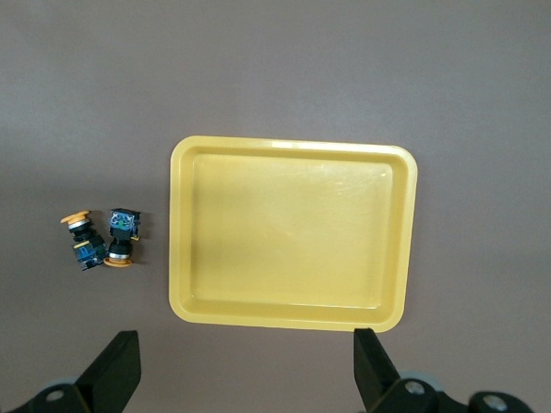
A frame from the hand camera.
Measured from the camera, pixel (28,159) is 52.0 centimetres away.
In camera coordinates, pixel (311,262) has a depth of 53.4 centimetres.
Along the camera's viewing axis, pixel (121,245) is 50.9 centimetres out.
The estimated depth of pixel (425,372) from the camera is 55.2 centimetres.
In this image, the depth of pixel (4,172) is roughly 52.3 centimetres.
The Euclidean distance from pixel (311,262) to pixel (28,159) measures 43.8 centimetres.
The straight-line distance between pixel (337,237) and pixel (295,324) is 13.8 centimetres.
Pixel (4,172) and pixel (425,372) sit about 69.3 centimetres from each other.
